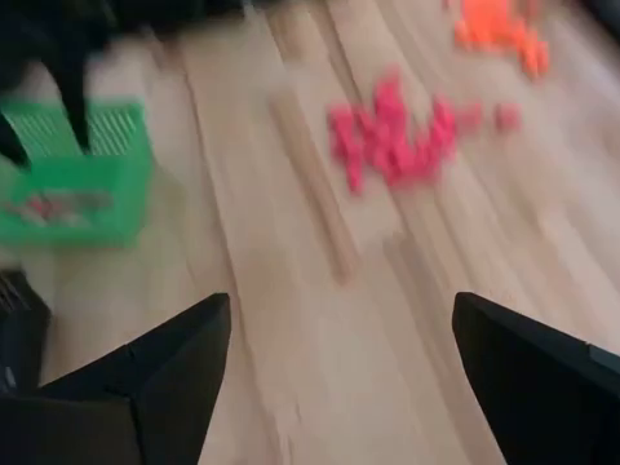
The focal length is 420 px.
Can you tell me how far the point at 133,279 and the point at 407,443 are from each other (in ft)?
0.744

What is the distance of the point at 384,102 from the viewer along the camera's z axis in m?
0.370

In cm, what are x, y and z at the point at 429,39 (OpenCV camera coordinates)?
(11.8, -19.1, 41.4)

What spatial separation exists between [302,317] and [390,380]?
2.86 inches

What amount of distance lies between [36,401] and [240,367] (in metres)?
0.257

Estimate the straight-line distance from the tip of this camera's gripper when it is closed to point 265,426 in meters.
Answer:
0.192

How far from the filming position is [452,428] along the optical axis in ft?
0.845

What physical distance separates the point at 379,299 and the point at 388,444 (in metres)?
0.094

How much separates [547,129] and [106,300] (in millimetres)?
384

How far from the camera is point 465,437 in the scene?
0.836 feet

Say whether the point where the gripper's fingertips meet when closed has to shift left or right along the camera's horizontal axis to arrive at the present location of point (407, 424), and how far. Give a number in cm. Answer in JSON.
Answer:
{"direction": "right", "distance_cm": 5.2}

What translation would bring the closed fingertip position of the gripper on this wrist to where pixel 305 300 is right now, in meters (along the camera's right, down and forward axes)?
(-0.013, 0.030, 0.193)

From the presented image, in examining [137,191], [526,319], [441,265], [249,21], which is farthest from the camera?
[249,21]

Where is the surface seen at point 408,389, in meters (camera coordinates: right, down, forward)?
(0.064, 0.102, 0.270)

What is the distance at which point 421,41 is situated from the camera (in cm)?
41.3

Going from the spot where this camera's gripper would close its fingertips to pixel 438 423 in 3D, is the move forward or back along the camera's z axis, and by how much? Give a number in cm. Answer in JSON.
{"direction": "forward", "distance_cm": 15.0}

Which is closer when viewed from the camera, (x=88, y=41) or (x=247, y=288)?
(x=88, y=41)

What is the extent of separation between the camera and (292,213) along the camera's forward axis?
1.102ft

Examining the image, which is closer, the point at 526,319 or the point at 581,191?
the point at 526,319

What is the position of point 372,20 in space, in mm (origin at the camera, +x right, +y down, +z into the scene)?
(65, -220, 433)

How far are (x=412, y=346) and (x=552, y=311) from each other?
10.0 cm

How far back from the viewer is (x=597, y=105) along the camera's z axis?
363 mm

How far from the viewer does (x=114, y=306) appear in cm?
31.1

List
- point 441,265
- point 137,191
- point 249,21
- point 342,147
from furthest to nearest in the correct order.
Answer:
point 249,21 > point 342,147 > point 137,191 > point 441,265

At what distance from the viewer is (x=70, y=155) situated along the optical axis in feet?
1.220

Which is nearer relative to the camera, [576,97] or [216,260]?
[216,260]

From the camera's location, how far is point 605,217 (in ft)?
1.031
